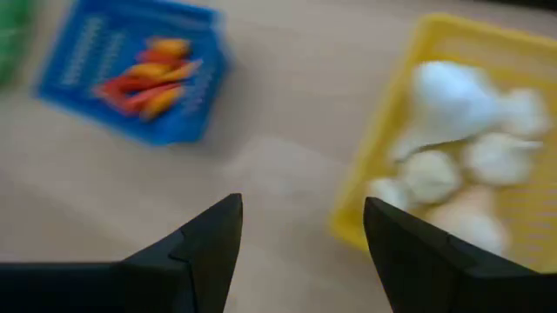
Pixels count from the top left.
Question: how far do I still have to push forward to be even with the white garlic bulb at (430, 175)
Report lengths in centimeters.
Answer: I'd say 7.4 cm.

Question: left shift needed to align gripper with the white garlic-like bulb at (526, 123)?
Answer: nope

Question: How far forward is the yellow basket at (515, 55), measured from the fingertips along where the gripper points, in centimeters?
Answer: 8.5 cm.

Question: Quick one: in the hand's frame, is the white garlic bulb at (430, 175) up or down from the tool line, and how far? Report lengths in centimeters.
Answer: You'd move 2.0 cm down.

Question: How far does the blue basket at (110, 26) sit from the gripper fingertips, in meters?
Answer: 0.294 m.

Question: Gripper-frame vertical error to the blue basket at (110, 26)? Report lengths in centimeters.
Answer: The up/down move of the end effector in its own frame that lines it up with the blue basket at (110, 26) is 8.0 cm up.

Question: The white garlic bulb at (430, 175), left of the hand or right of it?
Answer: The answer is right.

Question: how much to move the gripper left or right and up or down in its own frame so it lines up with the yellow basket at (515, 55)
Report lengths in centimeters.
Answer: It's 13.2 cm right and 5.4 cm up in the gripper's frame.

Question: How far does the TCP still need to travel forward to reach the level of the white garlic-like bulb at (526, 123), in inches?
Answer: Estimated 3.0 in.

